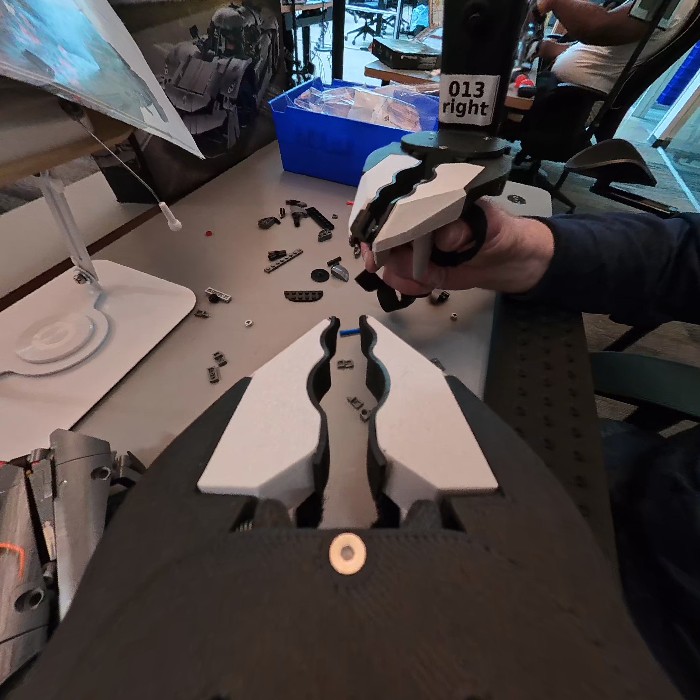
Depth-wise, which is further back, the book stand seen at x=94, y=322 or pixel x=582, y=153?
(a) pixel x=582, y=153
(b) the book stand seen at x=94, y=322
a
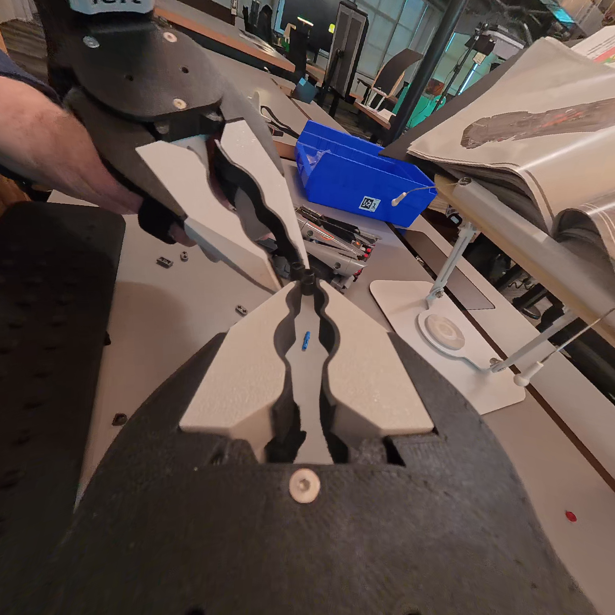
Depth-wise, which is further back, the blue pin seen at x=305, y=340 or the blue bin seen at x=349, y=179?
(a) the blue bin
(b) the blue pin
a
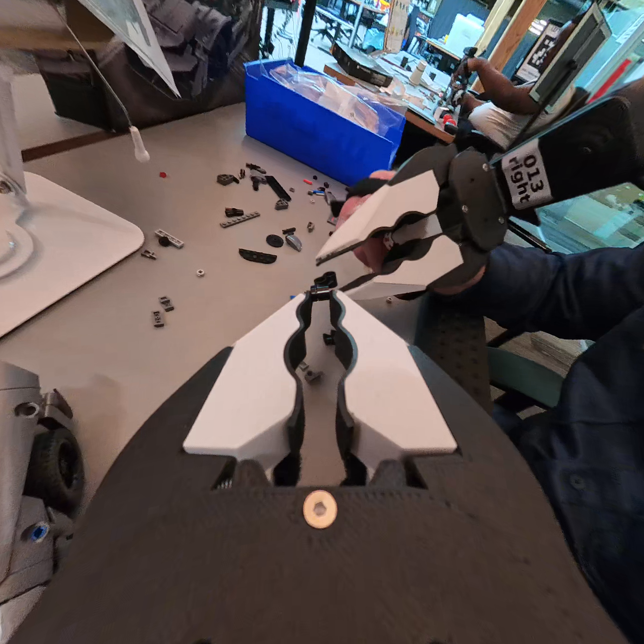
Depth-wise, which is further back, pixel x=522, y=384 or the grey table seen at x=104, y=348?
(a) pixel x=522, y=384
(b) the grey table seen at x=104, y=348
a
